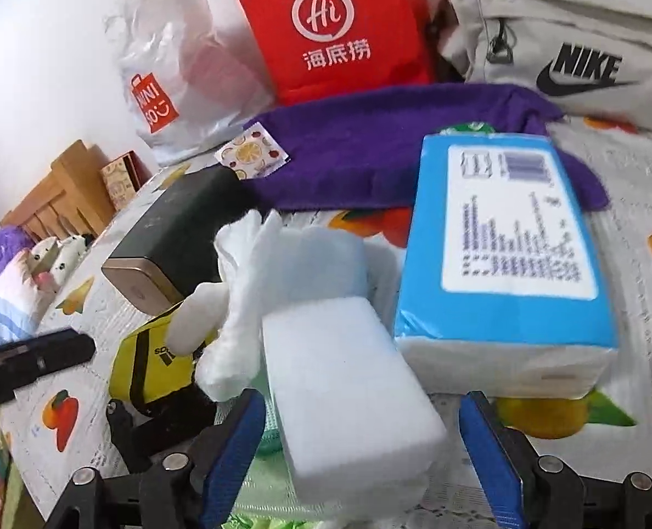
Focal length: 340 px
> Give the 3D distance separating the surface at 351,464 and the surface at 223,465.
38 mm
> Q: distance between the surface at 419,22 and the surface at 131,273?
424 mm
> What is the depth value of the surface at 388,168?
239 mm
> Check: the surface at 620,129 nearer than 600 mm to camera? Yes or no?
Yes
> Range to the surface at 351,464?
86 mm
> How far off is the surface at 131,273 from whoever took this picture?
218 mm
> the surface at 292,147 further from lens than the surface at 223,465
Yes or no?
Yes
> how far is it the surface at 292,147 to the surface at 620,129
414 mm
